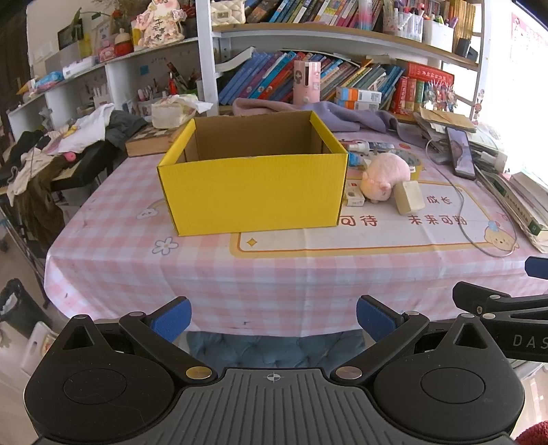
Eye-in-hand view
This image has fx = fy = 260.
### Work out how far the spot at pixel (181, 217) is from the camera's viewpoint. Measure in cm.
roughly 34.0 centimeters

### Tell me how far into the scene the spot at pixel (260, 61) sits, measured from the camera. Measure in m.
roughly 0.689 meters

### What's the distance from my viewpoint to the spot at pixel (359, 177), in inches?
roughly 19.0 inches

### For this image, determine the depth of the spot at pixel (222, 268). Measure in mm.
roughly 322 millimeters

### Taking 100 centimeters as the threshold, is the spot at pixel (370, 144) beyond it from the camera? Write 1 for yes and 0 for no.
0

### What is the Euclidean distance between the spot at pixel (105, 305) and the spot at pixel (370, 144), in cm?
roughly 67.5 centimeters

